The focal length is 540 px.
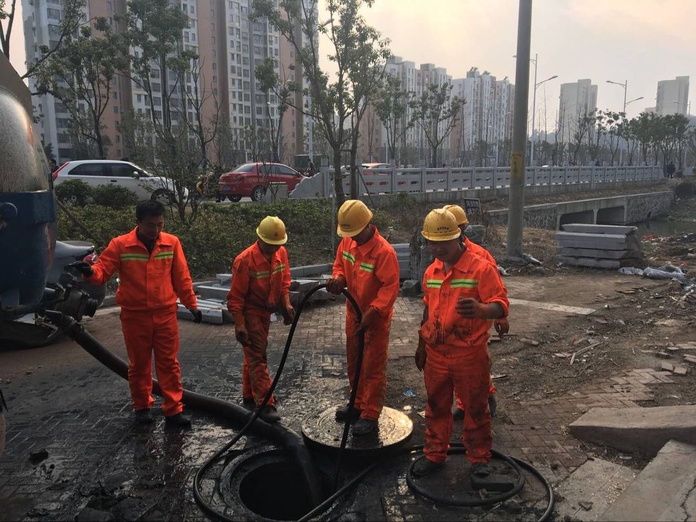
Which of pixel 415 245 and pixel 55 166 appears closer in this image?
pixel 415 245

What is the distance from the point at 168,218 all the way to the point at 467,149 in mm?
68233

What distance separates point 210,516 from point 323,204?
12.6m

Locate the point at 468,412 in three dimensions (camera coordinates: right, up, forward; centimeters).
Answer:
(76, -95, 339)

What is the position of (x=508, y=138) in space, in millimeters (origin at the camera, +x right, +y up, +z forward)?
(17200, 13046, 57688)

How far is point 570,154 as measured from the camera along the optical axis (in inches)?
2384

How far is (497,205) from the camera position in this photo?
2172cm

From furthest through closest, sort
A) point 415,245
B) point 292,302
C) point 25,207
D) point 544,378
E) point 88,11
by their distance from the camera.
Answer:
1. point 88,11
2. point 415,245
3. point 292,302
4. point 544,378
5. point 25,207

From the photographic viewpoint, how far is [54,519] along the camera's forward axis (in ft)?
10.5

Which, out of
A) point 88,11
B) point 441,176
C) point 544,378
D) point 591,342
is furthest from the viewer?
point 88,11

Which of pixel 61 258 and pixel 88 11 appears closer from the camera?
pixel 61 258

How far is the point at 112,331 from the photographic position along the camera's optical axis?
7090 millimetres

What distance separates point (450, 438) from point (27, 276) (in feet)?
9.86

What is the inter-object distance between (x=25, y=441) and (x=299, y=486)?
2125mm

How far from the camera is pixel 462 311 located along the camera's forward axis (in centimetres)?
313

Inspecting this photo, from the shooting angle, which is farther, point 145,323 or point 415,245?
point 415,245

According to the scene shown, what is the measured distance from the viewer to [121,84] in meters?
57.6

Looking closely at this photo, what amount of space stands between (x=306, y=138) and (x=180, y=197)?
58.2 meters

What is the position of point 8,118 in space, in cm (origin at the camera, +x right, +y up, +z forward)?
(-197, 83, 313)

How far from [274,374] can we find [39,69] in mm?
13327

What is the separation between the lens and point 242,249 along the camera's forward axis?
10.9 m

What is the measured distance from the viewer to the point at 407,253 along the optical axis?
9516 mm

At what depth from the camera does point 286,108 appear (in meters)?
19.7
